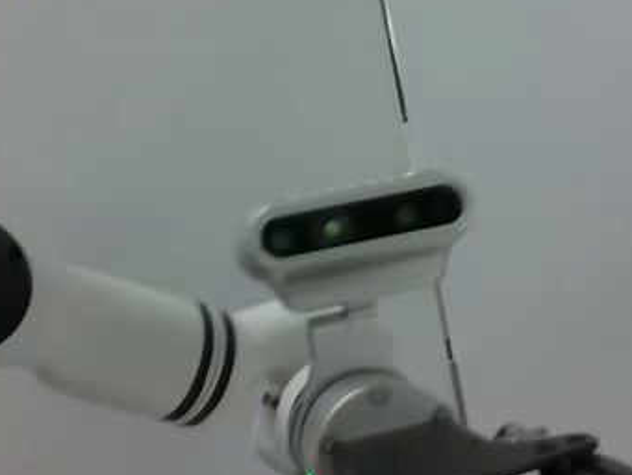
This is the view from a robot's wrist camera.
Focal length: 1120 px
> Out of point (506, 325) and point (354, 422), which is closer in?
Point (354, 422).
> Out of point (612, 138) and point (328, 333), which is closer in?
Point (328, 333).
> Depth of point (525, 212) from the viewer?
29.8 inches.
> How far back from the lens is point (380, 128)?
30.0 inches.
